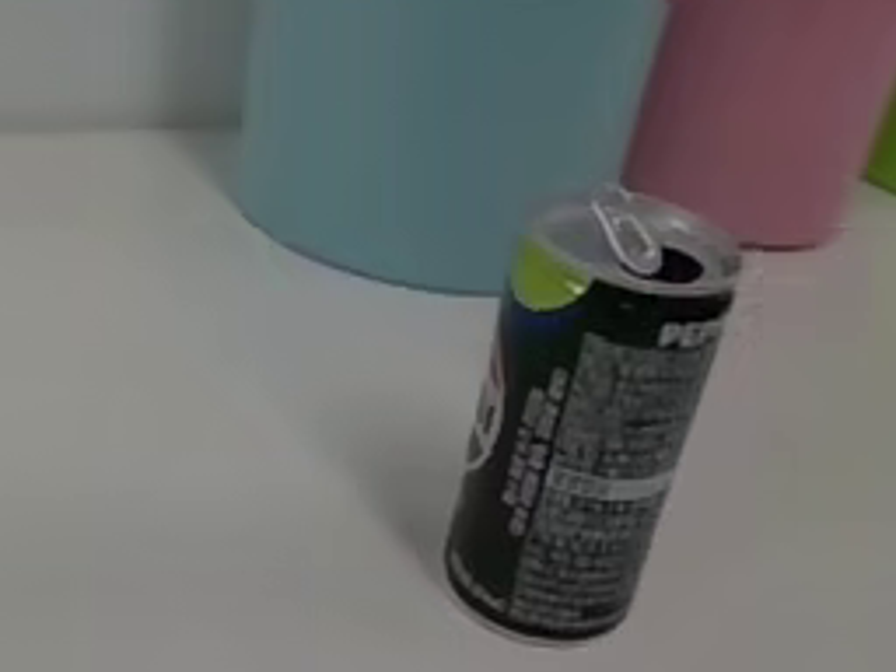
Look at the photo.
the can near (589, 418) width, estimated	4.9cm
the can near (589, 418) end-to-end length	11.2cm
